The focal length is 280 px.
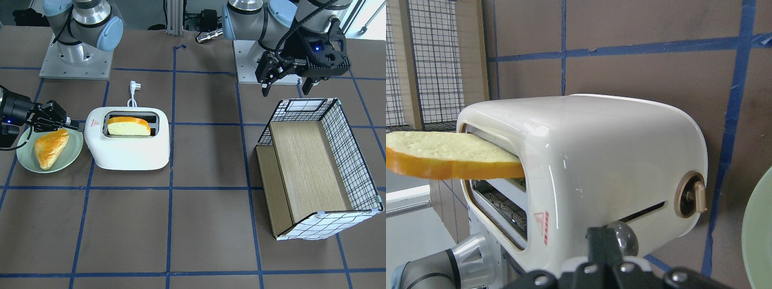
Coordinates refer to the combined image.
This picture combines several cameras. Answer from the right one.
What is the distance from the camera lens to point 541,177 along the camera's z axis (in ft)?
0.57

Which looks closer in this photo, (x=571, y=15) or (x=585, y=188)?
(x=585, y=188)

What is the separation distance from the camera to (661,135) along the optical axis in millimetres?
215

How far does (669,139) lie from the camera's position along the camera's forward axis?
0.22m

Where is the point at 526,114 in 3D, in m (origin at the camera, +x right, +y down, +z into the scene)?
(-0.042, -0.021, 0.210)

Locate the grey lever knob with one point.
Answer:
(622, 238)

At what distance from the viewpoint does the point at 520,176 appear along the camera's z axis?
0.693 ft

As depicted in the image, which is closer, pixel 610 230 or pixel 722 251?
pixel 610 230

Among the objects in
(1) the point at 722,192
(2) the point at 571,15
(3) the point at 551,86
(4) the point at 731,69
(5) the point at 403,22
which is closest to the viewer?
(4) the point at 731,69

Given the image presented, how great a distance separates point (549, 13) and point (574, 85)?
121mm

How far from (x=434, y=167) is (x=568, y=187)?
9.1 centimetres

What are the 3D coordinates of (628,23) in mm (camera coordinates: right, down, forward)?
(51, -131, 306)

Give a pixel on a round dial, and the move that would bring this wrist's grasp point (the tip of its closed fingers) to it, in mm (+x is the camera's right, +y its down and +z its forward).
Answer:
(690, 195), offset (75, -18, 62)

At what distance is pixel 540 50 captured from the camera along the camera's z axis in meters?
0.45

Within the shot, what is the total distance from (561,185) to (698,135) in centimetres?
13.9

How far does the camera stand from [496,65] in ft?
1.95

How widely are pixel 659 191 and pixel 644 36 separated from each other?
17.2cm

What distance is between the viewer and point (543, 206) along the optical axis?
0.18 m

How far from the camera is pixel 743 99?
0.744ft
